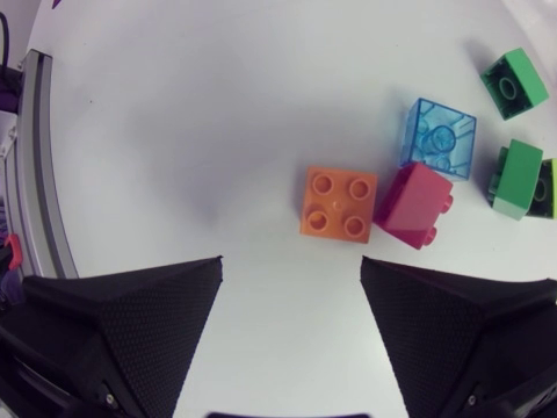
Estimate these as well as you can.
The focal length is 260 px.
Depth estimate for the spot at pixel (280, 325), please. No need to be exact.
=> 142 mm
Give me the depth of the spot at pixel (262, 81). No need to be exact.
=> 138 mm
How far from the camera would you say the spot at pixel (511, 134) is? No need to be exact.
=> 106 mm
From the viewpoint of this shot, is the spot at pixel (160, 201) under 80 mm away?
=> No
Camera distance of the spot at pixel (270, 95)? No need to be exact.
=> 137 mm
Give the depth of the spot at pixel (273, 86) relative to the camera. No need to be exact.
=> 136 mm
What depth does the camera see the spot at pixel (265, 70) at? No need to be exact.
=> 137 mm
